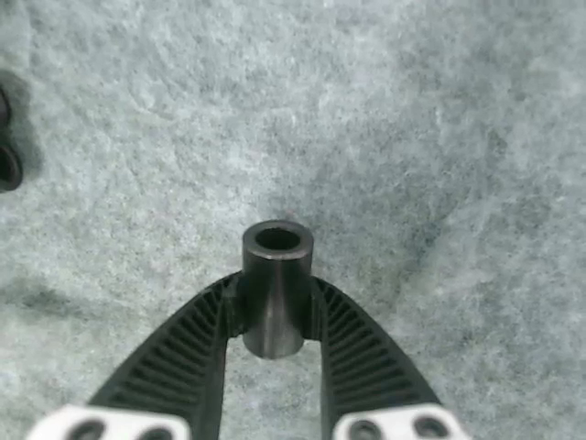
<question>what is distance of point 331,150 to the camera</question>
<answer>0.140 meters</answer>
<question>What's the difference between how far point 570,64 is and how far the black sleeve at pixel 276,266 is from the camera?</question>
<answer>0.033 meters</answer>
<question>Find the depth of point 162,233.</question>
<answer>0.142 meters</answer>
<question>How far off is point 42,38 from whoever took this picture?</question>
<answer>0.135 meters</answer>
